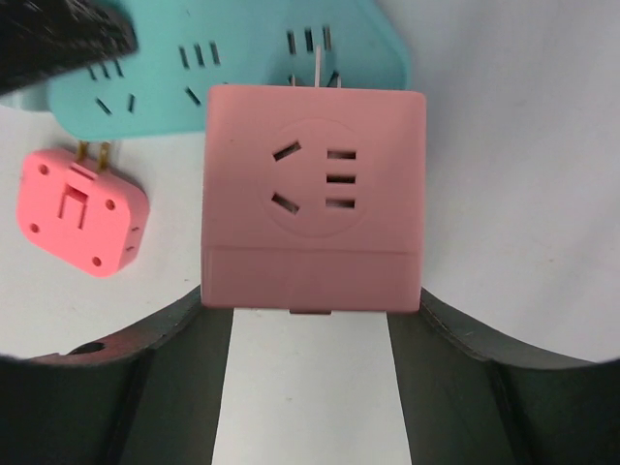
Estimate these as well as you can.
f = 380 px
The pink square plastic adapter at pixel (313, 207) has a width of 0.06 meters.
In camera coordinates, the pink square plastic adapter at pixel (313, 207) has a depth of 0.10 meters.
